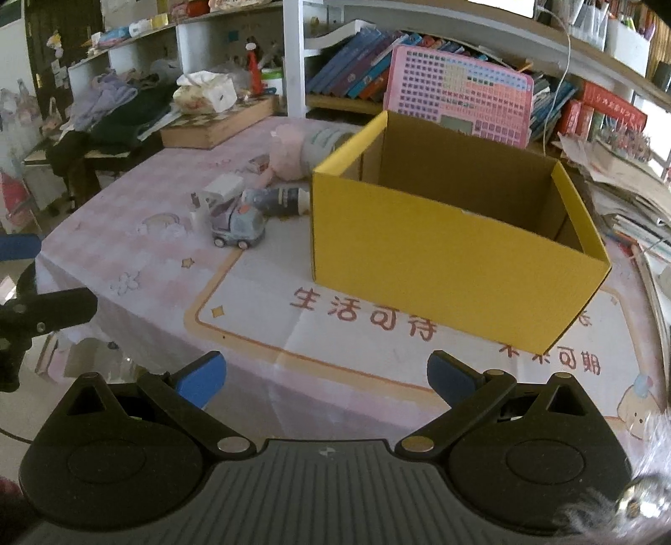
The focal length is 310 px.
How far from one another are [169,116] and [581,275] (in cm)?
81.5

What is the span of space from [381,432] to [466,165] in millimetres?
332

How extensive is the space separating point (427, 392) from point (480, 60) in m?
0.666

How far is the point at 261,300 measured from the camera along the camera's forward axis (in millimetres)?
293

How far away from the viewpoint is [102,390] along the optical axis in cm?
6.3

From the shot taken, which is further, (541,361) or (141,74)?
(141,74)

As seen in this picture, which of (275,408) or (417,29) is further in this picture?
(417,29)

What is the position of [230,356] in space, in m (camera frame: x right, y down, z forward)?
(-0.078, 0.065, 0.250)

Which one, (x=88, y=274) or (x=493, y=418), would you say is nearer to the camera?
(x=493, y=418)

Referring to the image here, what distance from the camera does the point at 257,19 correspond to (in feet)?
2.494

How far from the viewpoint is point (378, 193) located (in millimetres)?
210

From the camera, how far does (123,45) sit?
76.4cm

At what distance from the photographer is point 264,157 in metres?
0.483

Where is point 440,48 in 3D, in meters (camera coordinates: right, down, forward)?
(0.263, -0.519, 0.525)

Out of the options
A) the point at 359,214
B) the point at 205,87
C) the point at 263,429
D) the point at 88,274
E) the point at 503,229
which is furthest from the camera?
the point at 205,87

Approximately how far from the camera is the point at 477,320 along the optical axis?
0.817ft

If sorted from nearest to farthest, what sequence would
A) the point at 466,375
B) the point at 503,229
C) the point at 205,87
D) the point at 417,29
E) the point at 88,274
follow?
1. the point at 466,375
2. the point at 503,229
3. the point at 88,274
4. the point at 205,87
5. the point at 417,29

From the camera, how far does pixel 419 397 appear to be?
0.225 m

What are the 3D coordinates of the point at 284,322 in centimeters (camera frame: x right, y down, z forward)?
(-3.5, 3.9, 27.6)

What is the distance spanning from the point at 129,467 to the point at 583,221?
1.086ft

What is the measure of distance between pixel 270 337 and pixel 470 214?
187 mm

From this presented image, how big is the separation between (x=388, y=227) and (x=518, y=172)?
0.246m

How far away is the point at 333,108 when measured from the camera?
0.675 meters
